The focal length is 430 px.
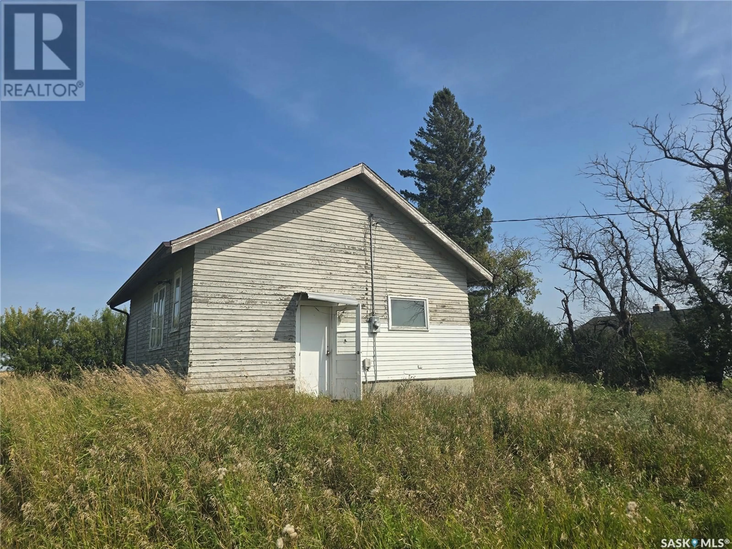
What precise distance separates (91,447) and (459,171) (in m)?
31.5

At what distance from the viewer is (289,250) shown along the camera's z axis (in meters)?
11.2

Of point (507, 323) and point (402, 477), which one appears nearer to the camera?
point (402, 477)

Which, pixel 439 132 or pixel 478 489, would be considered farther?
pixel 439 132

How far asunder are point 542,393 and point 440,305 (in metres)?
3.76

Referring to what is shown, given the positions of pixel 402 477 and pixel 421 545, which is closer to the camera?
pixel 421 545

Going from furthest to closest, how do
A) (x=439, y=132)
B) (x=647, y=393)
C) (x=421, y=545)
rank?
(x=439, y=132) → (x=647, y=393) → (x=421, y=545)

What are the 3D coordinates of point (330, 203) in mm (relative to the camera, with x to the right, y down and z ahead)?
(-1012, -1999, 12172)

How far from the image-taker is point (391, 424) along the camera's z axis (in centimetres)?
652

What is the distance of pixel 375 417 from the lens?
684 cm

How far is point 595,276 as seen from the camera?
2020 centimetres

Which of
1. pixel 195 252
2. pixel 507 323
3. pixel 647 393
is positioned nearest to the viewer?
pixel 195 252

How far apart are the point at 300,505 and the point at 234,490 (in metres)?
0.69

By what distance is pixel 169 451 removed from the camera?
5.12 metres

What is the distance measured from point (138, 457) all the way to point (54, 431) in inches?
61.3

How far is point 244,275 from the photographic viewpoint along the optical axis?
10.5 metres

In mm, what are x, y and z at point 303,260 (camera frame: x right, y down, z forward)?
(-1658, -365, 11352)

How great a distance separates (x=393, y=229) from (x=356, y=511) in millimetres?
9506

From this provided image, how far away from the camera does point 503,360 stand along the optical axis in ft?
70.5

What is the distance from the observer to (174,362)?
10375mm

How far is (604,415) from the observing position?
25.7ft

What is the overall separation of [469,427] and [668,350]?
15.3m

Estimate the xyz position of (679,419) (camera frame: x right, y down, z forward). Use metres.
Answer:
(4.98, 2.31, 6.83)
